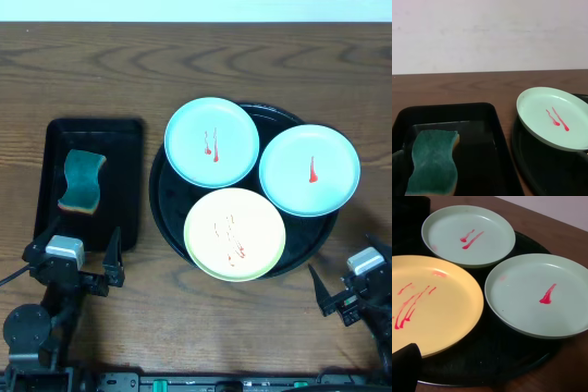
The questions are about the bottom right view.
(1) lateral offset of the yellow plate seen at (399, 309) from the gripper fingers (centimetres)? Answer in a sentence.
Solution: The horizontal offset in the image from the tool tip to the yellow plate seen at (399, 309) is 14.6 cm left.
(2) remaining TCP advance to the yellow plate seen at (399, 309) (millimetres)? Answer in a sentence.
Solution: Along where the gripper points, the separation between its tips and the yellow plate seen at (399, 309) is 143 mm.
